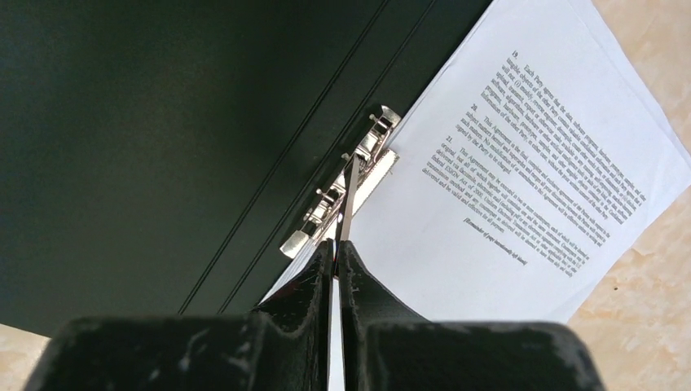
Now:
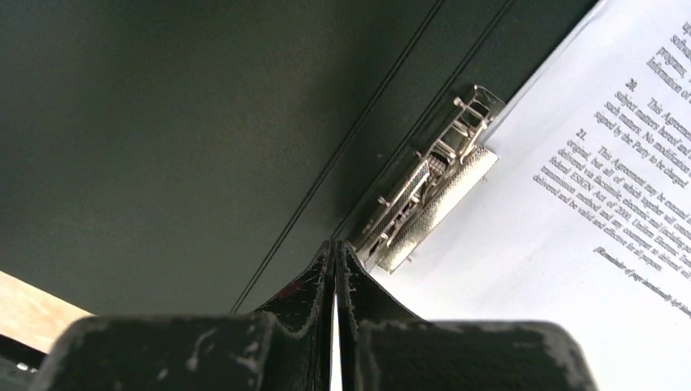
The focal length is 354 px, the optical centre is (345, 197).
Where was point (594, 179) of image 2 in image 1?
[459, 170]
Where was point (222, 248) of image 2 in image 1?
[176, 242]
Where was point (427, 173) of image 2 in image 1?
[353, 168]
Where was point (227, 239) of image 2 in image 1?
[182, 233]
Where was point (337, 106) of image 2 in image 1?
[283, 117]
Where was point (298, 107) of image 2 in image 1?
[252, 117]
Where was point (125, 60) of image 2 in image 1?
[96, 73]
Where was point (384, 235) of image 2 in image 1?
[319, 219]
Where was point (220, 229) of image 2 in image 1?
[176, 224]
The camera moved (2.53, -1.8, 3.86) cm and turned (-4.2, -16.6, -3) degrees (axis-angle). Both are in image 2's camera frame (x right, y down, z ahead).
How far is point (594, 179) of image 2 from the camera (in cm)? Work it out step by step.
Same point in image 1: (459, 170)
Lens distortion: small
Corrected for the turn = (459, 170) rotated by (4.2, 16.6, 3) degrees = (592, 147)
Parallax in y = 147 - 179 = -32 px
Pixels from centre = 147 - 197 = -50 px
Depth = (focal length · move down - pixels from centre · move ahead) / parallax = (354 · (-1.8) - (-50) · 3.86) / (-32) = (-637.2 - (-193)) / (-32) = -444.2 / (-32) = 13.9 cm
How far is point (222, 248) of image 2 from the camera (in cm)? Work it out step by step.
Same point in image 1: (176, 242)
Lens distortion: small
Corrected for the turn = (176, 242) rotated by (4.2, 16.6, 3) degrees = (289, 207)
Parallax in x = 289 - 222 = 67 px
Pixels from centre = 289 - 345 = -56 px
Depth = (focal length · move right - pixels from centre · move ahead) / parallax = (354 · 2.53 - (-56) · 3.86) / 67 = (895.62 - (-216.16)) / 67 = 1111.78 / 67 = 16.6 cm
